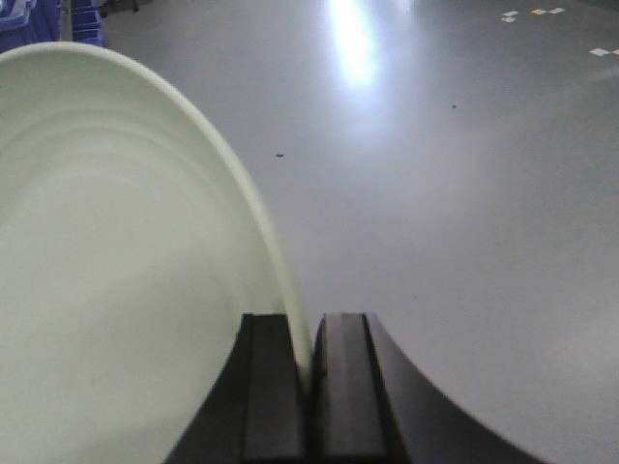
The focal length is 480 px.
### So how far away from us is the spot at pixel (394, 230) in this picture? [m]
1.503 meters

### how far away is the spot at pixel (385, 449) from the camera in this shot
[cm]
7.7 centimeters

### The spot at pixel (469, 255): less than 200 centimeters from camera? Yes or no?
Yes

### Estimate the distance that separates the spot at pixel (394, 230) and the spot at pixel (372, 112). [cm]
76.1 centimeters

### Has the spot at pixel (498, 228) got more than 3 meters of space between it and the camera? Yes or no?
No

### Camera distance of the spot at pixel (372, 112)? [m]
2.082 meters

